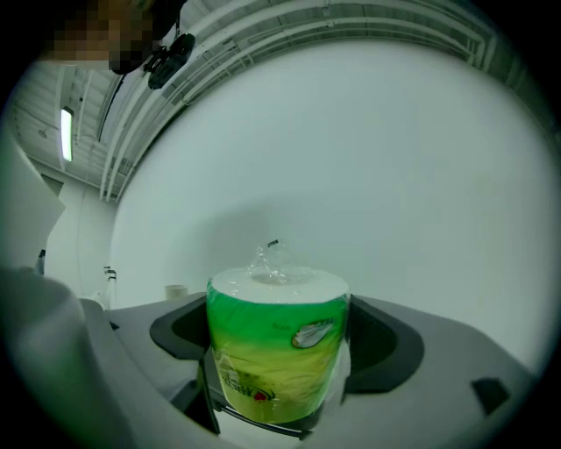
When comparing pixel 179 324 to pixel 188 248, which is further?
pixel 188 248

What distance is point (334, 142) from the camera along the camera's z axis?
7.25 inches

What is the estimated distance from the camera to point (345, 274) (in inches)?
5.58

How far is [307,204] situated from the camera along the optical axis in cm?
17.9

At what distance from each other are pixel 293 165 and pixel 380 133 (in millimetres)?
155

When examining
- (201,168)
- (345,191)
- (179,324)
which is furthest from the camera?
(201,168)

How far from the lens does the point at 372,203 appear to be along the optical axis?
0.478 ft

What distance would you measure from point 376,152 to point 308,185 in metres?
0.12

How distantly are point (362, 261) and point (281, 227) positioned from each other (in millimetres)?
113

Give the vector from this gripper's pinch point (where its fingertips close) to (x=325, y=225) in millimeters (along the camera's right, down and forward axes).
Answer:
(65, -51, 57)

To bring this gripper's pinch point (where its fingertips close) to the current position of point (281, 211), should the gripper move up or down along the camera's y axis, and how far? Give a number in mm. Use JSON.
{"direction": "up", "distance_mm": 71}

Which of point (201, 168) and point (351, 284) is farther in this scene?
point (201, 168)

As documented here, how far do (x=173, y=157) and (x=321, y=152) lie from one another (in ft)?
2.21

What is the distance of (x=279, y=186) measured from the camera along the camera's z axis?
204 millimetres

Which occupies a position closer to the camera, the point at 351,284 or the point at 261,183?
the point at 351,284

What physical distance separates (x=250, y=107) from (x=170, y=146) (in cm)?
65.3

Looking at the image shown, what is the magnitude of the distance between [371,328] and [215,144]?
469mm

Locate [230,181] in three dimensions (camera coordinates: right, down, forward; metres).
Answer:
(-0.102, -0.088, 0.254)

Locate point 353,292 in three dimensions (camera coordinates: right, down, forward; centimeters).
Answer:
(8.6, 8.0, 13.3)

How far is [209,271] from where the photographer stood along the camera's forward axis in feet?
0.73

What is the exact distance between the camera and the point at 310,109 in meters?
0.22

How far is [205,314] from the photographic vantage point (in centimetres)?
7.1

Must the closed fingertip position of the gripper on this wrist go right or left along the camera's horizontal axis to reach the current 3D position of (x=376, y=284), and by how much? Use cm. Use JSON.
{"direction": "right", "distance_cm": 11.8}

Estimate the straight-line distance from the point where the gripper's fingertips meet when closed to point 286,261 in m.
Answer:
0.07

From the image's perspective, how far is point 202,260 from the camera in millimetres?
235

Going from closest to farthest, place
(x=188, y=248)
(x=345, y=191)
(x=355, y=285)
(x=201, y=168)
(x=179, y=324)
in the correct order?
1. (x=179, y=324)
2. (x=355, y=285)
3. (x=345, y=191)
4. (x=188, y=248)
5. (x=201, y=168)

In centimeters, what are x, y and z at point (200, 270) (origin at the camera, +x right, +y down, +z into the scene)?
(-15.8, 9.2, 23.2)
